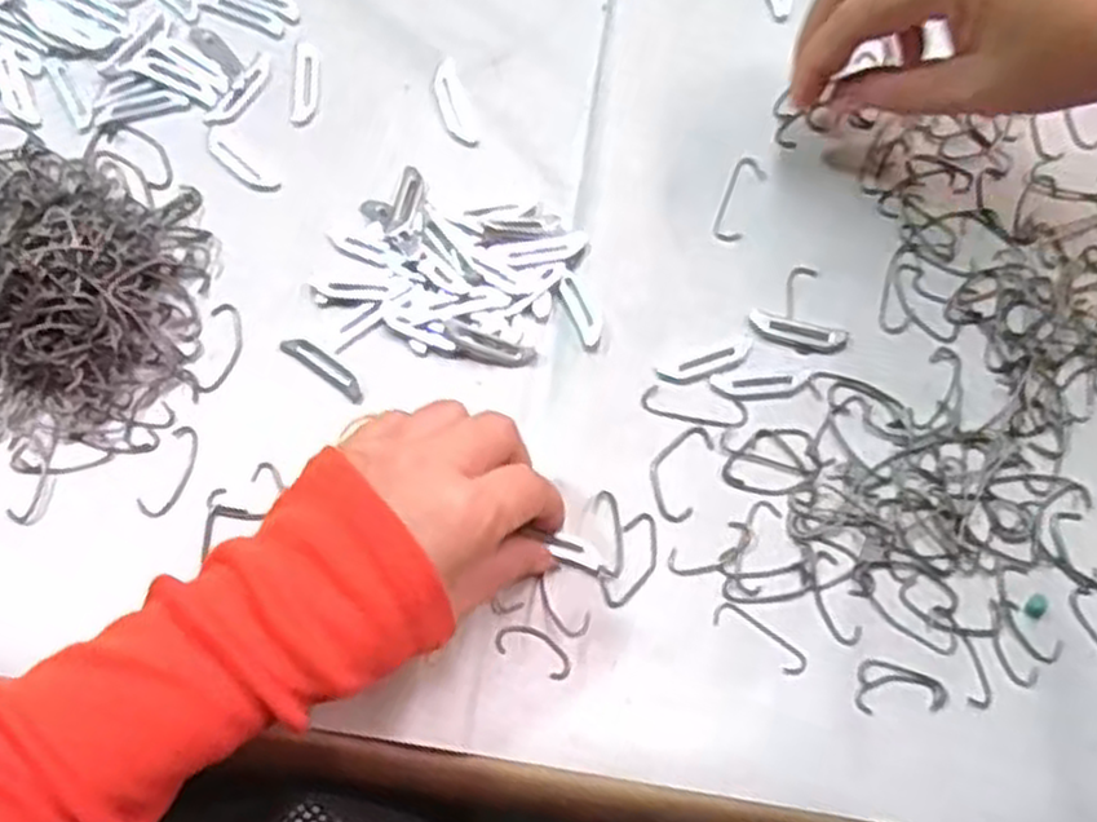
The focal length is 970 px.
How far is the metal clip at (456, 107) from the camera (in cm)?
43.6
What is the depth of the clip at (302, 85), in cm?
44.2
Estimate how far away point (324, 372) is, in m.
0.40
